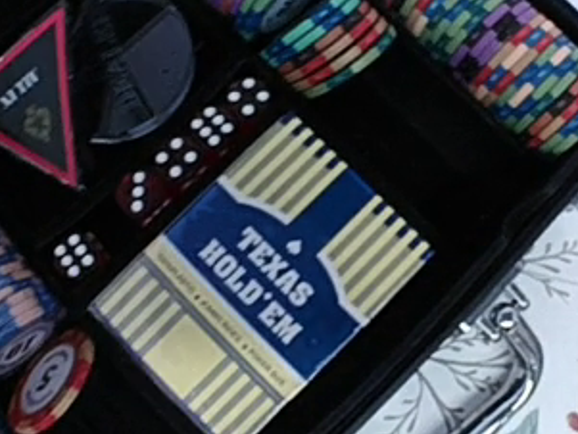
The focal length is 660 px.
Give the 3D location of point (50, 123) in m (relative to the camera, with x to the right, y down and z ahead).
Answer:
(-0.082, -0.031, 0.214)

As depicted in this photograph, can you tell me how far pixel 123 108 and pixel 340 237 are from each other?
9.1cm

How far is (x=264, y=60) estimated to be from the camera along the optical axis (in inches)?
8.57

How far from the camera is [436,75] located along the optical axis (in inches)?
8.69

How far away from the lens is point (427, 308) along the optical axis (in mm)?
197

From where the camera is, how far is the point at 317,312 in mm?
198

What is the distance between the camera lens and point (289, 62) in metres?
0.209

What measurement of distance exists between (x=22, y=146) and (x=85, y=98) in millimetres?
28

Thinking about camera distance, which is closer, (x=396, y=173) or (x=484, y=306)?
(x=484, y=306)

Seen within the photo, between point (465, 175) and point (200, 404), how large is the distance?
0.119 meters

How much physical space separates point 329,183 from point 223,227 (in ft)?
0.117

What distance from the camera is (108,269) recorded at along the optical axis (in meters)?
0.208

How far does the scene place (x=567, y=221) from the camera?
0.759 ft

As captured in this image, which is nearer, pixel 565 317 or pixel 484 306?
pixel 484 306

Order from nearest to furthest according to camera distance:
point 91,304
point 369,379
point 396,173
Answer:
point 369,379
point 91,304
point 396,173

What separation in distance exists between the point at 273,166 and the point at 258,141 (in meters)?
0.010

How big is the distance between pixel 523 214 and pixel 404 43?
7.3 cm

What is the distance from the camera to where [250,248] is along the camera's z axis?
0.202 meters

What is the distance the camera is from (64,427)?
202 millimetres

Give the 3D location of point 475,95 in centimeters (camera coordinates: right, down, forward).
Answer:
(6.3, -4.1, 21.3)

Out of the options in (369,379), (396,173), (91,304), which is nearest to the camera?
(369,379)

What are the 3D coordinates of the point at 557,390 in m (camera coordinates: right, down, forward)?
(0.096, 0.064, 0.218)

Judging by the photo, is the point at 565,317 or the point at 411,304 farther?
the point at 565,317
